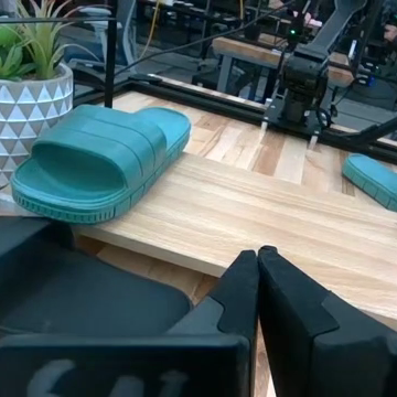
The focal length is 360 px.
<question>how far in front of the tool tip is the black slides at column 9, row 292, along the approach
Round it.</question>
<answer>Roughly 10 centimetres ahead of the tips.</answer>
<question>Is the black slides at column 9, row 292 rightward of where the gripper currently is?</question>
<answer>no</answer>
